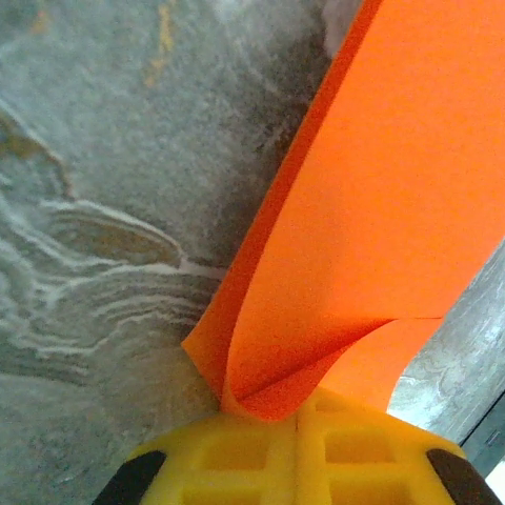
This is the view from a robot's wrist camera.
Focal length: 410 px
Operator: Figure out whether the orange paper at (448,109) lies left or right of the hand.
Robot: right
